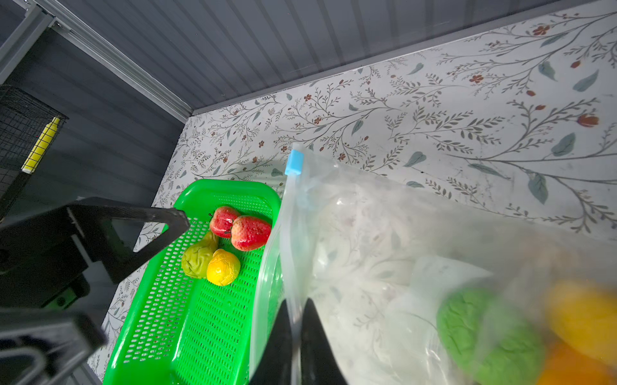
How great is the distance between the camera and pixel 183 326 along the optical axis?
41.7cm

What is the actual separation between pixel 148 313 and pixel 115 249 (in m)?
0.286

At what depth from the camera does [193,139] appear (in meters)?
0.692

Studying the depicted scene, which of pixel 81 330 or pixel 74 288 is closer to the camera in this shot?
pixel 81 330

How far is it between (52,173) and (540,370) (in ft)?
2.930

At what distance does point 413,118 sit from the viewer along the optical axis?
1.141ft

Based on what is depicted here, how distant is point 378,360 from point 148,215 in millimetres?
284

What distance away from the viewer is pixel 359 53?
1.535 feet

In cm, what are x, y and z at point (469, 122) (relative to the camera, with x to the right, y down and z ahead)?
(24.3, -8.6, 30.4)

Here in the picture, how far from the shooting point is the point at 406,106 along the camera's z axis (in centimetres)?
36.2

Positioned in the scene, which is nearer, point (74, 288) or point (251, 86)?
point (74, 288)

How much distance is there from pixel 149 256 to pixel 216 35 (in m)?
0.514

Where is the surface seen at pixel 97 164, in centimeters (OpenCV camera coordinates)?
(-55.8, -6.1, 60.5)

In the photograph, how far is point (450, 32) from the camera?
1.276ft

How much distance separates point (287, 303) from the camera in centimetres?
8.4

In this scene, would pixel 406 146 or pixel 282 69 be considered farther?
pixel 282 69

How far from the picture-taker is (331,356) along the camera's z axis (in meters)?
0.063

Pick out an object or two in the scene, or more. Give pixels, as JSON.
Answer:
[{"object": "zipper", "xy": [292, 217]}]
